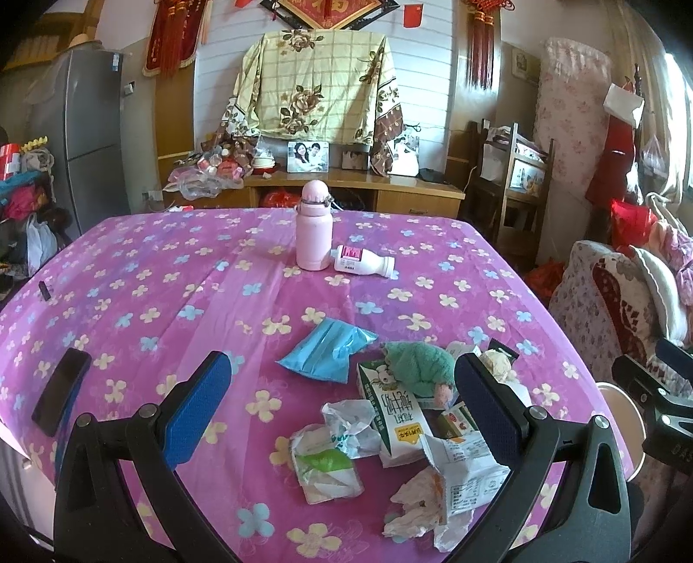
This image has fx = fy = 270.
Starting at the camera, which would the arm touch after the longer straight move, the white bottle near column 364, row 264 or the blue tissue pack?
The white bottle
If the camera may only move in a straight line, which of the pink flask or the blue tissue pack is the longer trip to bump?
The pink flask
